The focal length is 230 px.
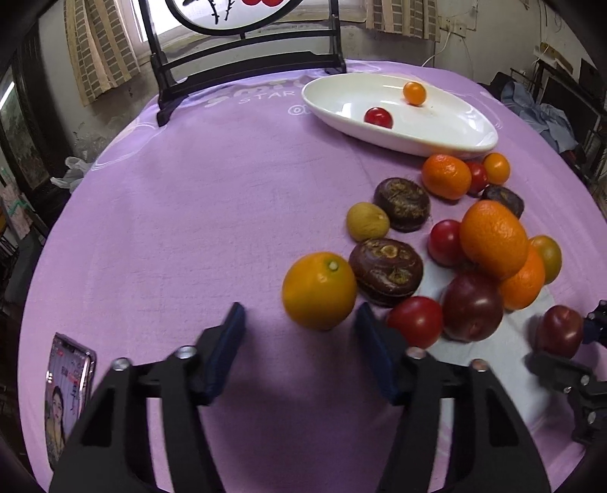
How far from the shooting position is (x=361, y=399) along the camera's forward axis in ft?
0.32

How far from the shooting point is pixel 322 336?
0.12 meters

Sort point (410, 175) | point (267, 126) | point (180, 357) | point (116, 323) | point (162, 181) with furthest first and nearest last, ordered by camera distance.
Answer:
1. point (267, 126)
2. point (162, 181)
3. point (410, 175)
4. point (116, 323)
5. point (180, 357)

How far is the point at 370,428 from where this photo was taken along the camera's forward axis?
0.287 ft

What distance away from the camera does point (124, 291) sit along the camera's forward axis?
0.464 feet

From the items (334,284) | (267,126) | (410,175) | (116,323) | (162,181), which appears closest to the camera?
(334,284)

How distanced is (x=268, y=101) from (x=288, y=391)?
13.87 inches

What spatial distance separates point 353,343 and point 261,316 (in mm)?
53

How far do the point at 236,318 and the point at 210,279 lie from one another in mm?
50

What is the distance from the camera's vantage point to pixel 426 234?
14.8cm

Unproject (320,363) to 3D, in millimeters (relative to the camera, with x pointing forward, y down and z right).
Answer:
(111, 59, 11)

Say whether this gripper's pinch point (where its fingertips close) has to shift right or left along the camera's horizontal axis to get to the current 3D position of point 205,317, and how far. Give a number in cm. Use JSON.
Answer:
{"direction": "left", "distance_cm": 5.6}

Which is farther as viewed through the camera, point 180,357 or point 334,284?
point 334,284

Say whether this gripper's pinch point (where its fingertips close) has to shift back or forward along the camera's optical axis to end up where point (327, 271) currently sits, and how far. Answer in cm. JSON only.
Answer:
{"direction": "back", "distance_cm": 3.2}

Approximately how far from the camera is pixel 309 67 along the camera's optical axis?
1.145 feet

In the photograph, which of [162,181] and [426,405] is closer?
[426,405]

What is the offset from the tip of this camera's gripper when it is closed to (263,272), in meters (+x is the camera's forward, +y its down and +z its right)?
(0.013, -0.021, -0.022)

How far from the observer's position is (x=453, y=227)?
0.12m

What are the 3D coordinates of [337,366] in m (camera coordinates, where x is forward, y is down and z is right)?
(0.109, 0.060, 0.019)

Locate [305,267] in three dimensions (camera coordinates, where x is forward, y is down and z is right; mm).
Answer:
(102, 8, 2)

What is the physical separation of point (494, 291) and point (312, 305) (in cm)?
9.5

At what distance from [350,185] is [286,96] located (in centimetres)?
22.4

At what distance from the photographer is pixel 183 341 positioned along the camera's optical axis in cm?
12.0

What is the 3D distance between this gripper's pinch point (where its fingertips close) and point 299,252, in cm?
3.8

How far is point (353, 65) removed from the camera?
40.4 cm

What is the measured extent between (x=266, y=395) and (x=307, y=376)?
0.02m
